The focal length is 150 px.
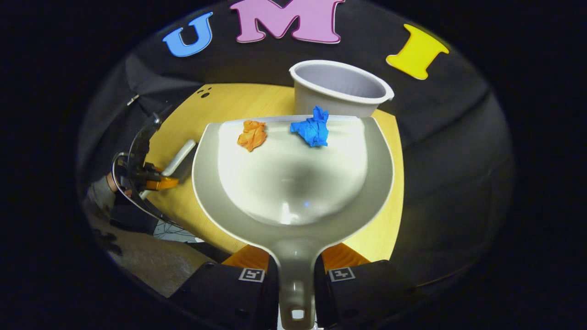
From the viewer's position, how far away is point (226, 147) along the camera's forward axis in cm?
17.8

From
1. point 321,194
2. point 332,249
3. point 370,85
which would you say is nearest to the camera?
point 332,249

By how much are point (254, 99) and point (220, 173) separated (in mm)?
499

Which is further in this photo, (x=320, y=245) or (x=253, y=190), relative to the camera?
(x=253, y=190)

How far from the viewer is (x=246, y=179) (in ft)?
0.540

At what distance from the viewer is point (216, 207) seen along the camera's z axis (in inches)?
4.87

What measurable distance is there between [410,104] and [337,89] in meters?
0.313

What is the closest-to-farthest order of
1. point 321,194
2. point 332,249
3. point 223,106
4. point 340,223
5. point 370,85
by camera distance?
point 332,249
point 340,223
point 321,194
point 370,85
point 223,106

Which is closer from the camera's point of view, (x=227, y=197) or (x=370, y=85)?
(x=227, y=197)

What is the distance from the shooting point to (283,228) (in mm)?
136

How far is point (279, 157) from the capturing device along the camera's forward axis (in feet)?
0.567

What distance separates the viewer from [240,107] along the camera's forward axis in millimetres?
507

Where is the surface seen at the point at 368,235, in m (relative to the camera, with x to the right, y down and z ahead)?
(0.192, 0.196, 0.308)

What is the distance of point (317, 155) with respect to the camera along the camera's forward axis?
171 mm

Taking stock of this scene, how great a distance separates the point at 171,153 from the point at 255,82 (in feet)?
1.743

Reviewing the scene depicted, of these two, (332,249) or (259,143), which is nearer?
(332,249)

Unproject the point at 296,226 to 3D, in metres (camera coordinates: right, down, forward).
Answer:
(0.002, 0.067, 0.139)

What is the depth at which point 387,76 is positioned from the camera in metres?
0.318

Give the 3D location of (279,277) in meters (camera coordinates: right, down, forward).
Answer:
(-0.010, 0.081, 0.071)

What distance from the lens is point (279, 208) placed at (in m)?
0.152

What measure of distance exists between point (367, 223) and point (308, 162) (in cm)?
10.0

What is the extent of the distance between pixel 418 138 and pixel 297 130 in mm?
640

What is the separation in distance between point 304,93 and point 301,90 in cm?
1.1
